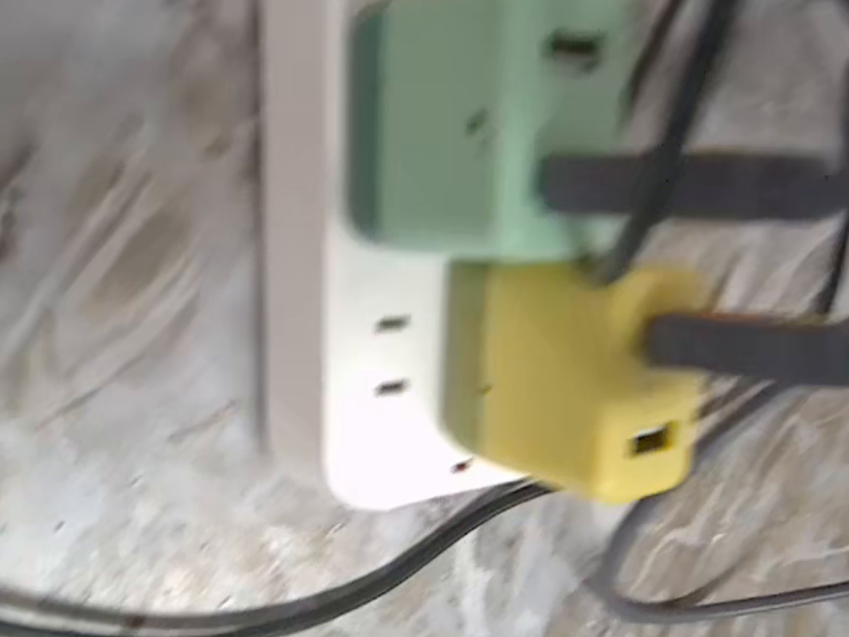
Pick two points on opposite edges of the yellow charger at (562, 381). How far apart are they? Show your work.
True span ≈ 5.1 cm
Opposite edges: (446, 376), (705, 388)
Span in the image = sqrt((705 - 446)^2 + (388 - 376)^2) = 259 px
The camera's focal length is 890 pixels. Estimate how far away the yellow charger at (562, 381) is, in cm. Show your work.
Distance = focal length * true span / span in the image = 890 * 5.1 / 259 = 17.5 cm
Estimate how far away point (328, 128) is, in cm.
16.9
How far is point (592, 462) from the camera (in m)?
0.161
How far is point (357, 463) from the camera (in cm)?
18.8
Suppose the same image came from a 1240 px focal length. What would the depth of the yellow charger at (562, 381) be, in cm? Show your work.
Distance = focal length * true span / span in the image = 1240 * 5.1 / 259 = 24.4 cm
